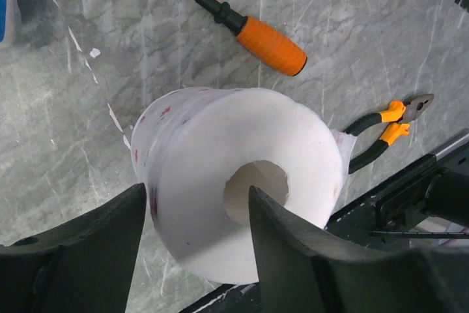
Input: Trimming the image upward from its lower edge, which of the white paper towel roll at <223, 140> or the screwdriver at <261, 39> is the last to be trimmed off?
Output: the screwdriver
Input: Rotating the picture 90 degrees counterclockwise, which would sit farther right, the screwdriver at <261, 39> or the white paper towel roll at <223, 140>?
Output: the white paper towel roll
